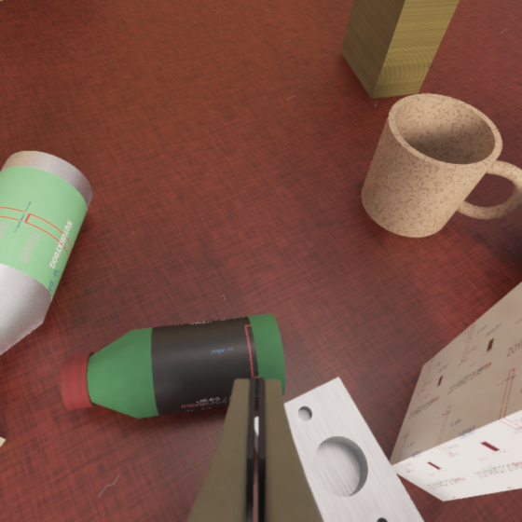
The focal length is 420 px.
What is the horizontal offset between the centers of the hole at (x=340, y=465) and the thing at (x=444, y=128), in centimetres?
23 cm

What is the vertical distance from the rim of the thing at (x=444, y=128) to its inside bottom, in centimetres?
7 cm

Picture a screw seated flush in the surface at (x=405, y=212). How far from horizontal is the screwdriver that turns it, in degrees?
2°

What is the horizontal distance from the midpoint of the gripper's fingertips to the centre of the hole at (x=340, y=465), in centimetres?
5 cm

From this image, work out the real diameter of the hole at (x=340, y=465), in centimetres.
3 cm

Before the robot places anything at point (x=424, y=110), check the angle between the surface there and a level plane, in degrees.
88°

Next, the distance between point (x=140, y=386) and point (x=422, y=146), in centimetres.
30 cm

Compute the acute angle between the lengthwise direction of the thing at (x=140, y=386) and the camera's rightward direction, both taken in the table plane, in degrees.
10°

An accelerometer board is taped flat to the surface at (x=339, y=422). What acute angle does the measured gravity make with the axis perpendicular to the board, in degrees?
0°

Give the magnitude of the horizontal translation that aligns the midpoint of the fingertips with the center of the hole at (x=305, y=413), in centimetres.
4 cm

